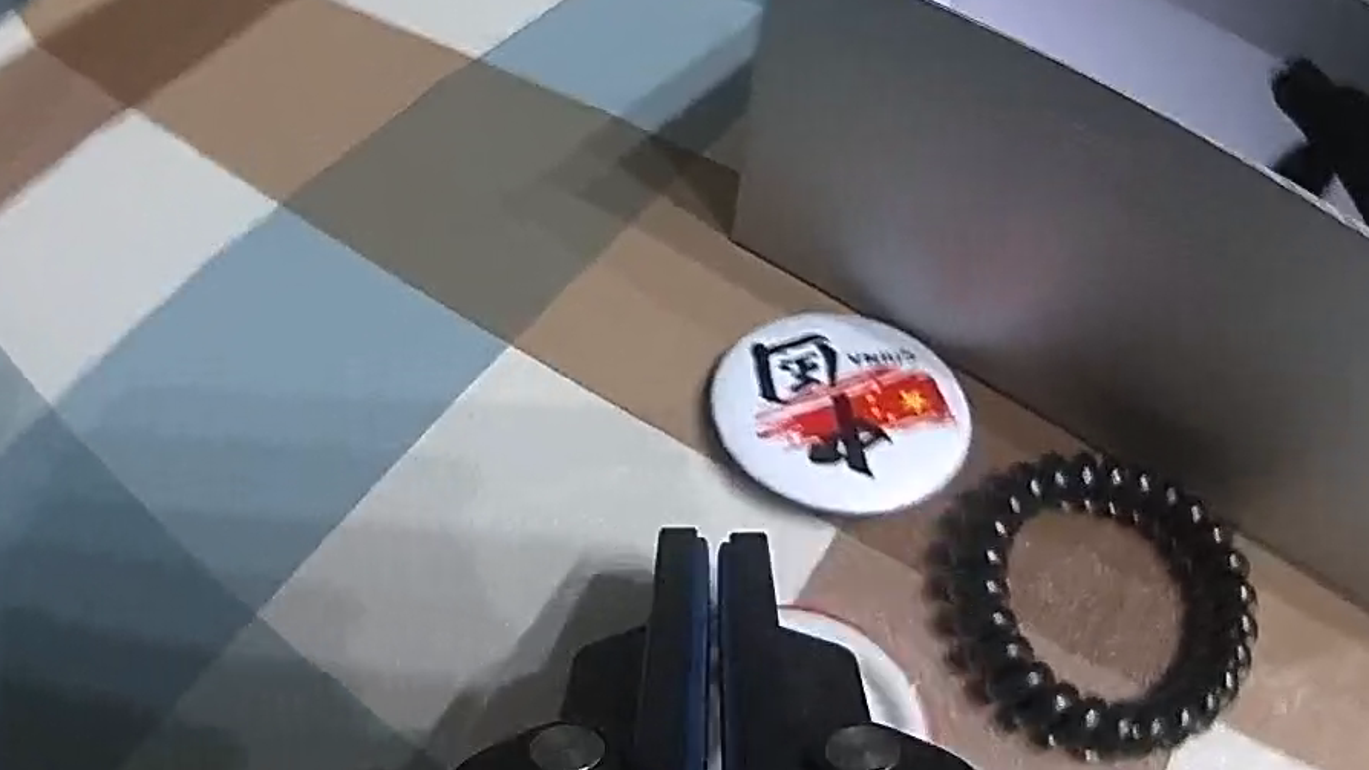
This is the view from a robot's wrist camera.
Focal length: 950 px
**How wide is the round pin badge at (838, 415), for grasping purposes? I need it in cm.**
4.2 centimeters

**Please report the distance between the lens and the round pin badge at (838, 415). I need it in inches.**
5.8 inches

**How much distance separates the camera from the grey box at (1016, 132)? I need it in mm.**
128 millimeters

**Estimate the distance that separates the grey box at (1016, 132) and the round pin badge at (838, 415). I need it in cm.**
5.2 centimeters

